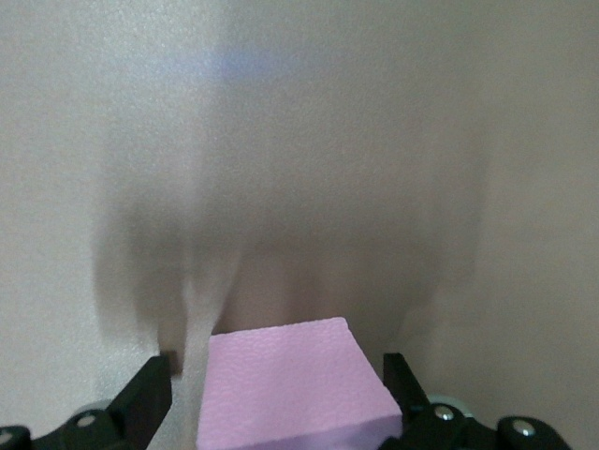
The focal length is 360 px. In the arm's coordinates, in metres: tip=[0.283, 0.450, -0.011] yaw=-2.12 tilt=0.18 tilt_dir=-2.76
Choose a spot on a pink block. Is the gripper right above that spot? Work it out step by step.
Pink block: at (290, 386)
Where the gripper would land: (277, 358)
Offset right in the picture ≈ 0.000 m
Offset up in the picture ≈ 0.021 m (as if seen from straight overhead; perspective puts the point's pixel below the landing spot)
Picture right, in the arm's axes = (cos(yaw), sin(yaw)) = (cos(-2.12), sin(-2.12)) = (-0.522, -0.853)
Picture up, in the arm's axes = (-sin(yaw), cos(yaw)) = (0.853, -0.522)
Move = offset right · picture right + offset up · picture up = 0.000 · (-0.522, -0.853) + 0.021 · (0.853, -0.522) = (0.018, -0.011) m
New position = tip + move = (0.283, 0.450) + (0.018, -0.011) = (0.301, 0.439) m
Length of the move = √(0.018² + (-0.011)²) = 0.021 m
Lined up (within 0.02 m)? 0.021 ≥ 0.02, so no
